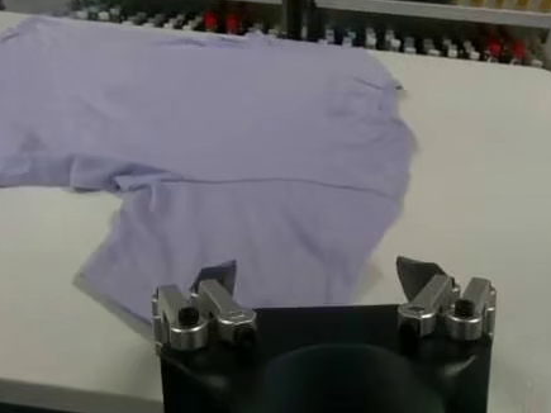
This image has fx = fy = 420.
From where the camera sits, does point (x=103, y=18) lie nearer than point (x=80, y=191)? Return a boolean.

false

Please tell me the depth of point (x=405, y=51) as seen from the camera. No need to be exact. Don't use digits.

fifty-four inches

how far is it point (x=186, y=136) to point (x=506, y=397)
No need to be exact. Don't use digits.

thirteen inches

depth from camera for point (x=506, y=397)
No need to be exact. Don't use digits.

eight inches

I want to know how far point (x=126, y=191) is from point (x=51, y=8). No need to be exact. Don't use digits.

sixty-six inches

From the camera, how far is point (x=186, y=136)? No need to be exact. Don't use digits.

sixteen inches

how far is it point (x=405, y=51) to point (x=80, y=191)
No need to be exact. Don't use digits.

fifty-one inches

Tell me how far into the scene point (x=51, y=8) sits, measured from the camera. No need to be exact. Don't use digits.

sixty-six inches

